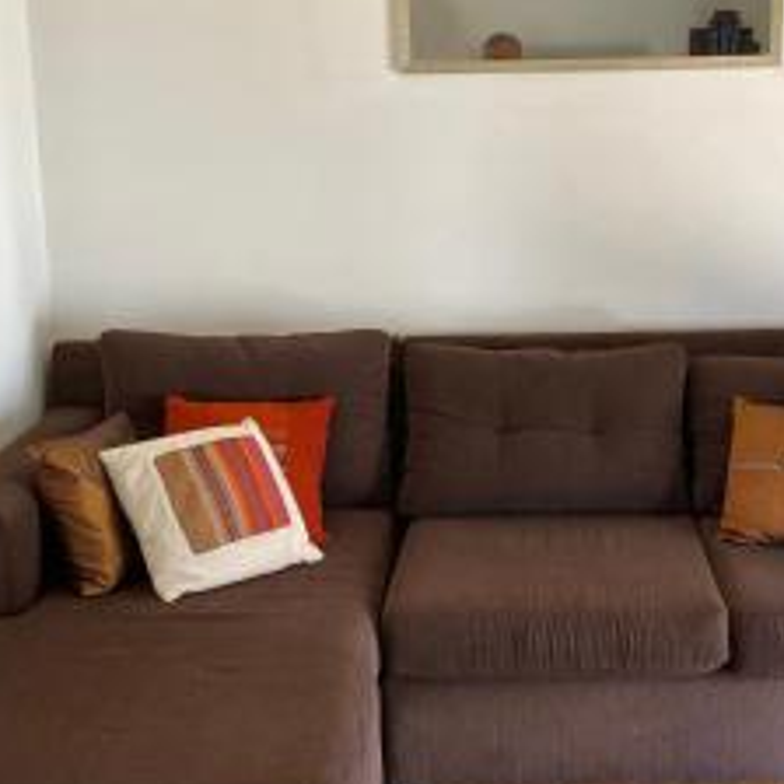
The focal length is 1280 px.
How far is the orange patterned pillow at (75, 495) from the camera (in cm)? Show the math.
Opposite edges: (96, 424), (95, 597)
Real size: about 34.8 cm
Size in pixels = sqrt((96 - 95)^2 + (597 - 424)^2) = 173 px
Distance from the camera = focal length * real size / size in pixels = 1280 * 34.8 / 173 = 257.5 cm
